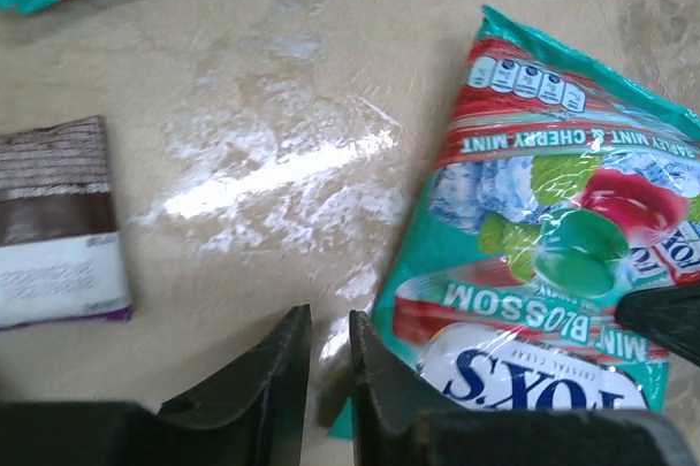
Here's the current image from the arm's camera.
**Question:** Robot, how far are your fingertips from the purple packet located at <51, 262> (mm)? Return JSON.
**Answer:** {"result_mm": 82}

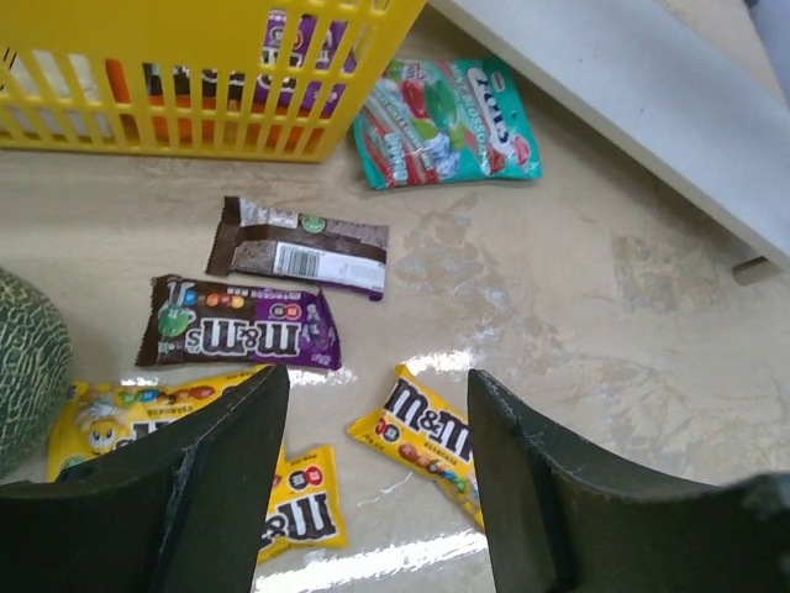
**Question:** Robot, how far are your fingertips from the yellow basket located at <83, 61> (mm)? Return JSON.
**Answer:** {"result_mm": 247}

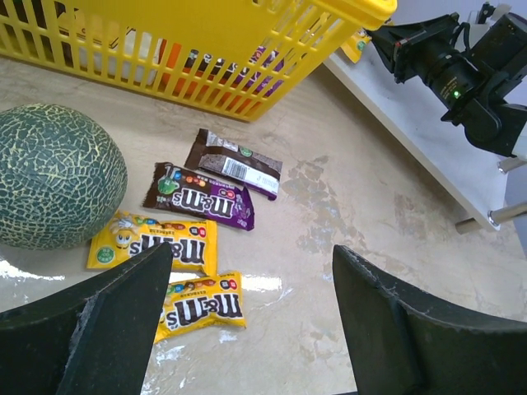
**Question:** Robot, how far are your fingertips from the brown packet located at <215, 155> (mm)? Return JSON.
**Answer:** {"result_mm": 279}

